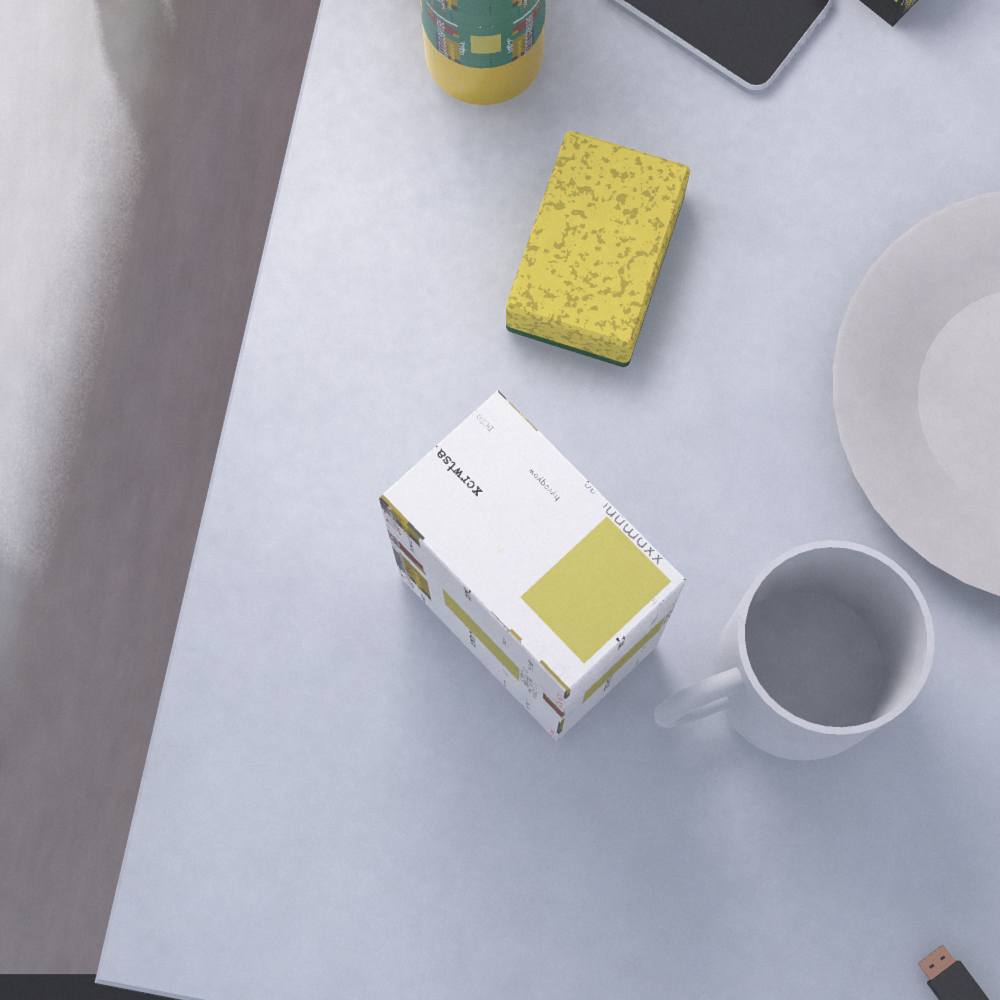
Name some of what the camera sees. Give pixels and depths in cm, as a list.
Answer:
- sponge (596, 248): 90.0 cm

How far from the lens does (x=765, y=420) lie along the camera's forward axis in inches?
35.97

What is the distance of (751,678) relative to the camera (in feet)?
2.574

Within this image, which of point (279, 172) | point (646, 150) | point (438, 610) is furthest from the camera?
point (279, 172)

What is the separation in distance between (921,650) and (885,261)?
209mm

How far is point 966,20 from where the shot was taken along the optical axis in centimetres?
96.4

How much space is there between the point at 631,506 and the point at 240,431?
190 millimetres

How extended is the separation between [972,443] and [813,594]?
10.7 cm

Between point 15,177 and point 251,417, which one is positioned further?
point 251,417

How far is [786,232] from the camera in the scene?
36.88 inches

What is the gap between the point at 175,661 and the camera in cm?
88.7

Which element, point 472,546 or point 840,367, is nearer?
point 472,546

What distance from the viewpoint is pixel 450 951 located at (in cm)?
85.4

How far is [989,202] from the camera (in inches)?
36.07

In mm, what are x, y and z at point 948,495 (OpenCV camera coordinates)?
(211, -2, 897)

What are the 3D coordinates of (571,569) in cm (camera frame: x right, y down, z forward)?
(2.8, 2.7, 73.8)

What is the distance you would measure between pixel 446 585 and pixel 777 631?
187 millimetres

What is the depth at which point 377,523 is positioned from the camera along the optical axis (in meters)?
0.902
